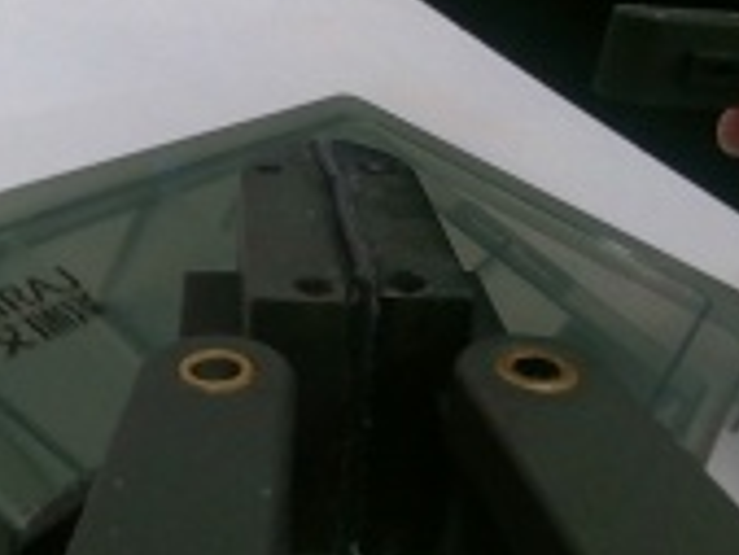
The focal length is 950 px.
The surface at (386, 412) from the surface at (666, 54), distance?
8.3 inches.

Between the surface at (601, 286) and the surface at (369, 312), which is nearer the lens?
The surface at (369, 312).

How far off is the surface at (386, 412) from whoever took this picture?
3.2 inches.

Compute the depth of the surface at (491, 434) in camera coordinates.
2.7 inches.

Please verify whether the lens is less than 5.7 inches from the surface at (666, 54). (yes/no)
No.

distance from camera to the surface at (365, 430)?
3.3 inches.

